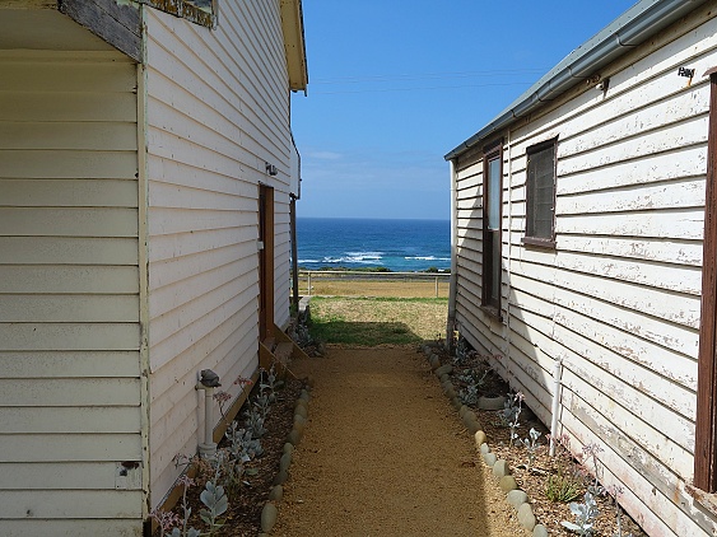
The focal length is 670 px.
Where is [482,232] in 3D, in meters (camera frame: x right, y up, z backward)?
(1.62, 0.48, -8.77)

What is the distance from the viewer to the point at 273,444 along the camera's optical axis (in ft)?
19.9

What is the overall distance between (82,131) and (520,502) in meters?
3.56

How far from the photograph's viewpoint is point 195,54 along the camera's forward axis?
16.2 ft

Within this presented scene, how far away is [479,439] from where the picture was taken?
5.94 meters

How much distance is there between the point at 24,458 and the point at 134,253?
1280 mm

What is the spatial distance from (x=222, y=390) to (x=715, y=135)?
4377 mm

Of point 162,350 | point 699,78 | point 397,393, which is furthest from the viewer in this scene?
point 397,393

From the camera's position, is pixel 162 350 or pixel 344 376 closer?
pixel 162 350

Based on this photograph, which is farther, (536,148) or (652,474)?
(536,148)

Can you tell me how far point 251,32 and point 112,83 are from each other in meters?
4.01

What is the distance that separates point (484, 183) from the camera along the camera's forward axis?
8.74 m

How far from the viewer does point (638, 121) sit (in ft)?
13.5

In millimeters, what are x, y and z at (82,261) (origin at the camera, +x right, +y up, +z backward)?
(-1489, 38, -3701)

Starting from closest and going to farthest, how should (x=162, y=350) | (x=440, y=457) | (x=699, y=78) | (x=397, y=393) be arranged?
(x=699, y=78)
(x=162, y=350)
(x=440, y=457)
(x=397, y=393)

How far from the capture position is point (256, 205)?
8043 mm

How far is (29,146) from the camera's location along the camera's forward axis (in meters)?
3.67

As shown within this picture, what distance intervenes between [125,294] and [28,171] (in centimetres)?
83

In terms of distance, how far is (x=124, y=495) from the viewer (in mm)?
3782

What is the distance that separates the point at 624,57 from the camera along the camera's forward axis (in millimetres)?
4398

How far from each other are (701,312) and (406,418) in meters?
4.17

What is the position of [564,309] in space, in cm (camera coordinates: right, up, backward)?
(173, -35, -558)

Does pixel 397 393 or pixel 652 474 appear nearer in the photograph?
pixel 652 474
